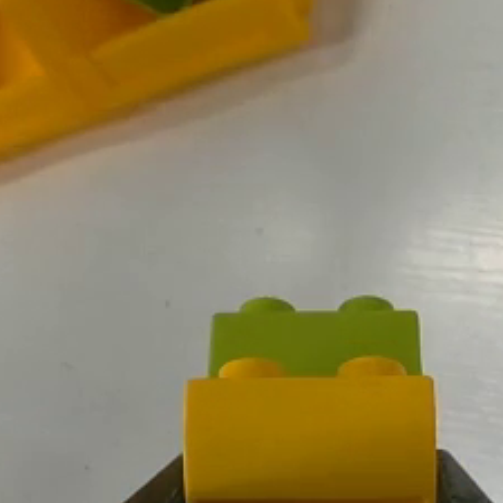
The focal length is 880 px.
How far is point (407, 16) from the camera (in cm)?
36.9
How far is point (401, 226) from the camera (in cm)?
36.8
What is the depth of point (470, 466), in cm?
35.0
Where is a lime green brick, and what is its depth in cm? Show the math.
Position in the image: (307, 340)
Opposite edges: (211, 335), (419, 335)
Span in pixels = 419 - 211 = 208 px
Physical span ~ 3.2 cm
Depth = focal length * physical span / span in pixels = 880 * 3.2 / 208 = 13.5 cm
